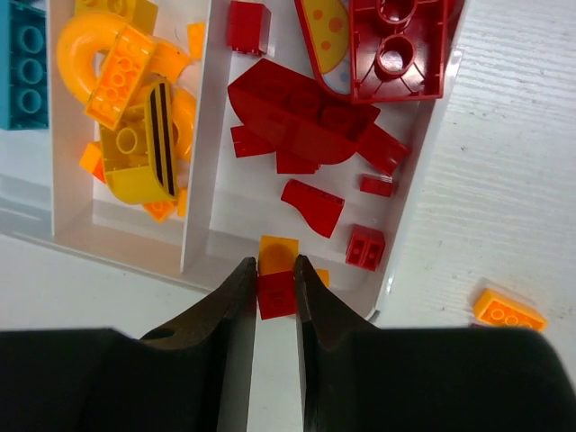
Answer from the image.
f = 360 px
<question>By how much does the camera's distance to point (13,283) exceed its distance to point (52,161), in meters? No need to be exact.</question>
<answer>0.09</answer>
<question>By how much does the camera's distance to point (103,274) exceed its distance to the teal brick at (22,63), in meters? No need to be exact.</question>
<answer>0.07</answer>
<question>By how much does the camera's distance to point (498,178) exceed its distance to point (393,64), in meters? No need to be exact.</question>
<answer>0.05</answer>
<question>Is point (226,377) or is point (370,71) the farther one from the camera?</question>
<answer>point (370,71)</answer>
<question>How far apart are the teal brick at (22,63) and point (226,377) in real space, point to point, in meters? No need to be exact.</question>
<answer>0.20</answer>
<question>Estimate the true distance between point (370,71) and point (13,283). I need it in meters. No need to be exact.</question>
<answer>0.30</answer>
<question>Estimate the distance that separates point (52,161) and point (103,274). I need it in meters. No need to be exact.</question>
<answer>0.10</answer>
